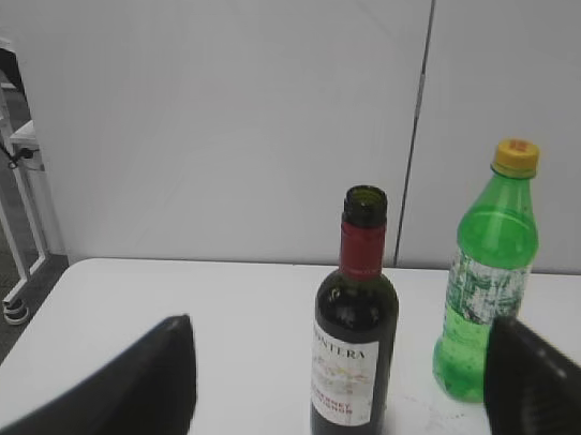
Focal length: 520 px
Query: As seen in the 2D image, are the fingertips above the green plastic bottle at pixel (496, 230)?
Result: no
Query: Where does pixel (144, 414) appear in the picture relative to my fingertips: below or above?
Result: below
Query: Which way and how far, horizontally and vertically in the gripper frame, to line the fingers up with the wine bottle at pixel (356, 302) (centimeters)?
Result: right by 1.4 centimeters and down by 10.5 centimeters
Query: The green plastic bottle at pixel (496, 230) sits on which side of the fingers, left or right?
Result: right
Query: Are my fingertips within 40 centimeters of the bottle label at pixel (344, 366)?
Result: yes
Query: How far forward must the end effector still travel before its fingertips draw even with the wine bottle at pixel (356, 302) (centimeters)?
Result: 20.8 centimeters
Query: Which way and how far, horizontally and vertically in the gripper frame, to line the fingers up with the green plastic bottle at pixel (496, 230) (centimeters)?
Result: right by 12.4 centimeters and down by 8.0 centimeters
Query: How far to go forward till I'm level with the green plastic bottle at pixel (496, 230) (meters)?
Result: 0.275 meters
